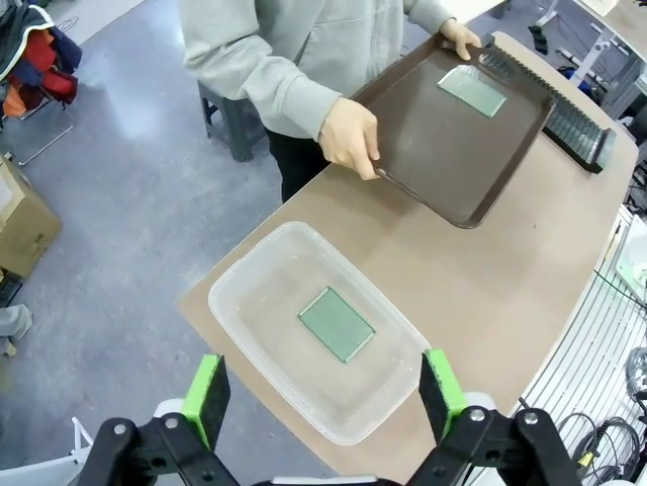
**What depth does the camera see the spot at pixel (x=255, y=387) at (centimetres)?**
59.0 cm

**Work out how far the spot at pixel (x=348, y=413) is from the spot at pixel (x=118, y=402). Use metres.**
1.292 m

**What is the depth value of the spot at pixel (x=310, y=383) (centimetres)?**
59.4 cm

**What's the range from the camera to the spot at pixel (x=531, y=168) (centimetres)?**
74.7 cm

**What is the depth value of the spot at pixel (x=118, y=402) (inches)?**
52.6 in

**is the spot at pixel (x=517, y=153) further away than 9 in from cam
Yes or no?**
yes

